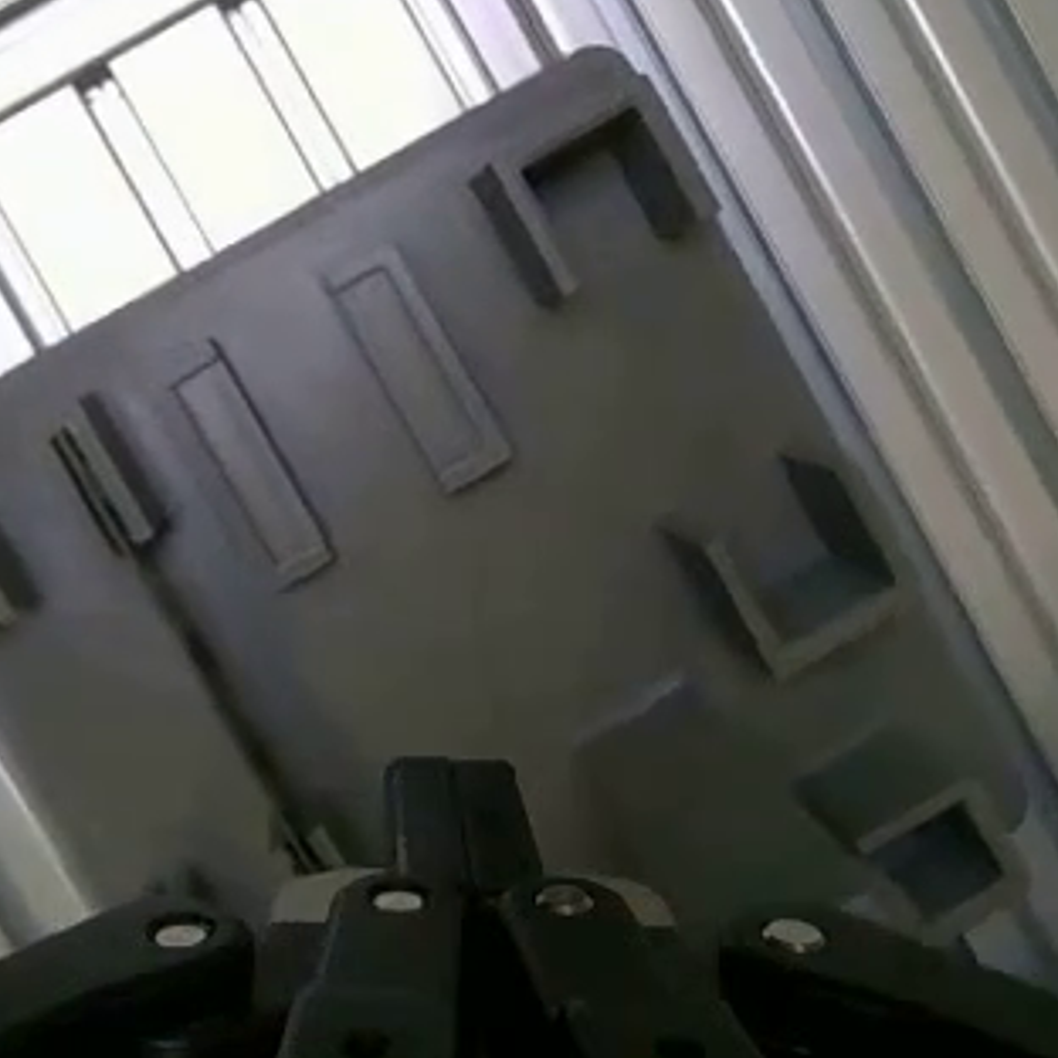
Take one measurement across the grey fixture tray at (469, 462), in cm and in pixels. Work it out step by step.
True size ≈ 19.9 cm
Edge pixels: (83, 864), (836, 454)
Size in the image = √((836 − 83)² + (864 − 454)²) = 857 px
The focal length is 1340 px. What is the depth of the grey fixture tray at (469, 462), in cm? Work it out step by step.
Depth = focal length × true size ÷ size in the image = 1340 × 19.9 ÷ 857 = 31.1 cm
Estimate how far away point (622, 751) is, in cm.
31.8
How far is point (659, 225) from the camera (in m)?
0.312
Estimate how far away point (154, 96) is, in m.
0.322
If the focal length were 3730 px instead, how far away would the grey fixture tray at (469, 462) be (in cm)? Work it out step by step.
Depth = focal length × true size ÷ size in the image = 3730 × 19.9 ÷ 857 = 86.6 cm
